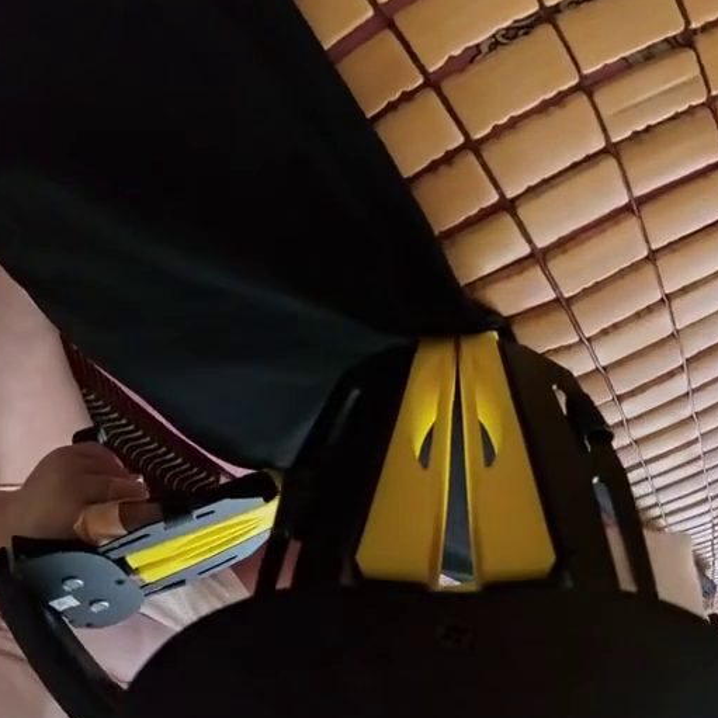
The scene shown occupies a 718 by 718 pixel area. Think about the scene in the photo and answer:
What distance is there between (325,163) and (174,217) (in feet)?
0.200

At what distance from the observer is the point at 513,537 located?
0.061 m

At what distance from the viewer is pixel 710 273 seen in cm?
11.2

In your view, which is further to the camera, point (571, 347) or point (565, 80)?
point (571, 347)

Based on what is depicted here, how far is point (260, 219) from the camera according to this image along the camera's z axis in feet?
0.431

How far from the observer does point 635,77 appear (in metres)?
0.079

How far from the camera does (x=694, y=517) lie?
21.7cm

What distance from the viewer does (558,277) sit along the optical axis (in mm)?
129

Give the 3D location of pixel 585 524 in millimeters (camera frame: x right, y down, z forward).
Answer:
(38, 30, 58)

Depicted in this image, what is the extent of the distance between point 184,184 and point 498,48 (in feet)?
0.366

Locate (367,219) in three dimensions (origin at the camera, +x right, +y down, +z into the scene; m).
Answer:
(0.002, -0.045, 0.125)

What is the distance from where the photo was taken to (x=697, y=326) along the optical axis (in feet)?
0.422

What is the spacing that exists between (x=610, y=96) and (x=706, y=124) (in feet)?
0.125

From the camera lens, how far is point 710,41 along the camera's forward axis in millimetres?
62

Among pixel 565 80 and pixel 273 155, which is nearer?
pixel 565 80

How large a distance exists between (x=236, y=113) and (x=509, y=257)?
0.105m

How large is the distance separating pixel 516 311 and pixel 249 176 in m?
0.109

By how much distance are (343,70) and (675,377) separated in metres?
0.191

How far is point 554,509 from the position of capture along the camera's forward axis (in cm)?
6.2

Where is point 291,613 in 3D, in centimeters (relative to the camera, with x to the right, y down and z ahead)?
(-1.2, 3.7, 5.3)

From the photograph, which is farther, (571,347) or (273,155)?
(571,347)
